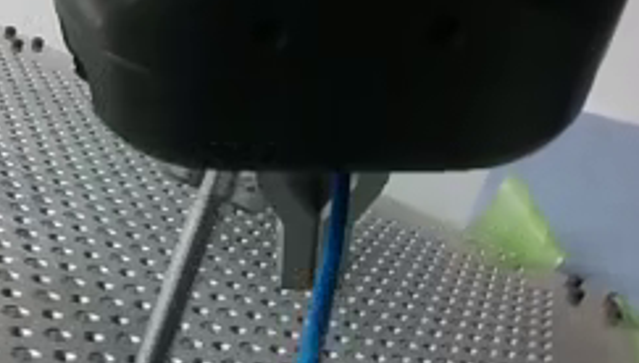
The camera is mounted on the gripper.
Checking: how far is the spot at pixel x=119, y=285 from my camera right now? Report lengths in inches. 13.8 in.
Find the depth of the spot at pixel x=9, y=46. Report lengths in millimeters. 682 mm.
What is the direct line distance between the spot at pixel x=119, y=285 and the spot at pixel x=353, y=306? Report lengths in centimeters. 13.4 cm.
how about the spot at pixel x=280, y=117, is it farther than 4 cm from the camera Yes.
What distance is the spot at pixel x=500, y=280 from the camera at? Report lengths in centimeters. 56.7 cm.
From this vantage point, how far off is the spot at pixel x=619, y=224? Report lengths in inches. 31.0 in.
